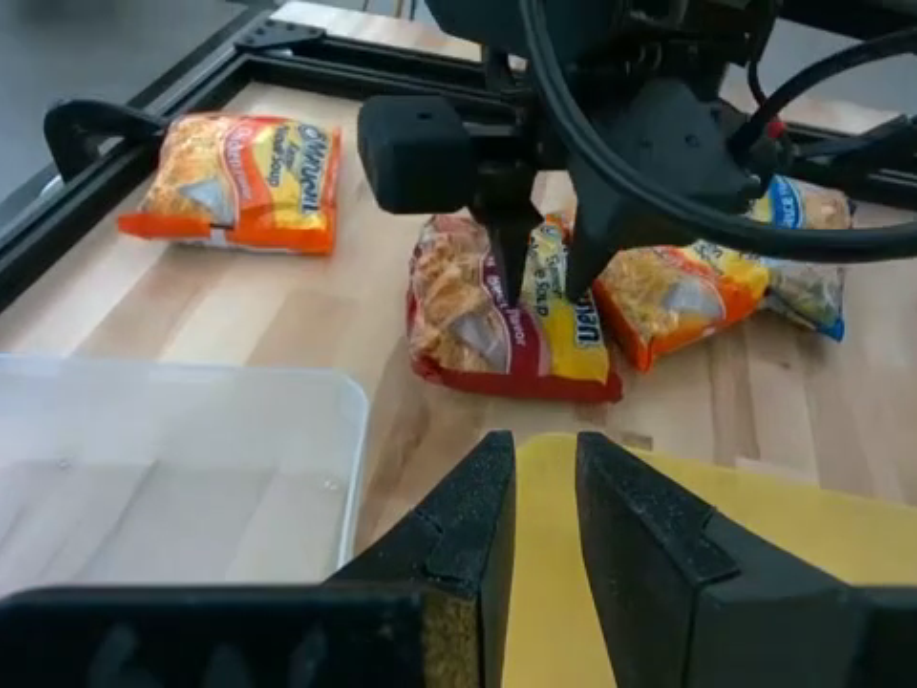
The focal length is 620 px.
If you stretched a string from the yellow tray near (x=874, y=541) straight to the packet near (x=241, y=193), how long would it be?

39 centimetres.

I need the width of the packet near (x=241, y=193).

11 centimetres.

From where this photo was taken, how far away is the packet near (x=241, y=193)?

37 centimetres.

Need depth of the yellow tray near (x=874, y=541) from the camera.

29 centimetres.

